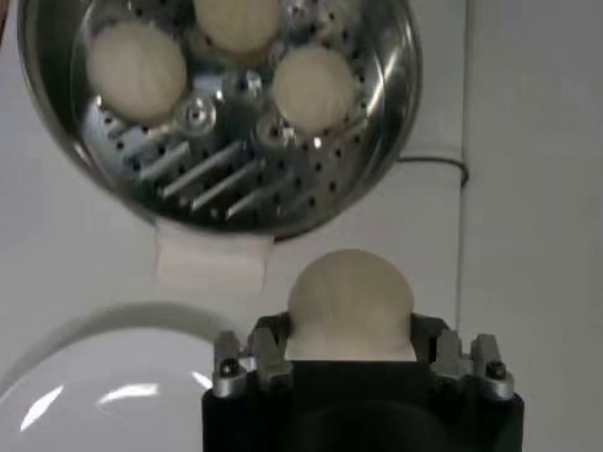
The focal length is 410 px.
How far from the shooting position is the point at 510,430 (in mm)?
129

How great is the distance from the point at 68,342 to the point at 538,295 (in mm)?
593

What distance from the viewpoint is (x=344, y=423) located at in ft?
0.419

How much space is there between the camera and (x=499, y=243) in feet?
1.793

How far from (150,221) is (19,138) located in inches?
11.97

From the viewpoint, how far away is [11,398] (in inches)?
16.66

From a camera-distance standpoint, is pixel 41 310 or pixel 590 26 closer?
pixel 41 310

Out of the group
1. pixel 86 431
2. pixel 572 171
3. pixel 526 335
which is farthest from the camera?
pixel 572 171

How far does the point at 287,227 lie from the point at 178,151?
0.124 meters

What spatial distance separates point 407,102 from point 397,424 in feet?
0.895

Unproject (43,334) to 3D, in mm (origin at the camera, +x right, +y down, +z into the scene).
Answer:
(-279, 118, 458)

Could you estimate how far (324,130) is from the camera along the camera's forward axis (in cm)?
38.4

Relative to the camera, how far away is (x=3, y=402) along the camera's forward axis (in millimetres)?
420

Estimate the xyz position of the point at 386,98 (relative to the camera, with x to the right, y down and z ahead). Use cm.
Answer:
(7.9, -11.7, 37.2)

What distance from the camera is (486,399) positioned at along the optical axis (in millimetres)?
142

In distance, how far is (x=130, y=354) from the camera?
0.454m

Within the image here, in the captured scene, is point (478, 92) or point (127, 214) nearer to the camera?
point (127, 214)
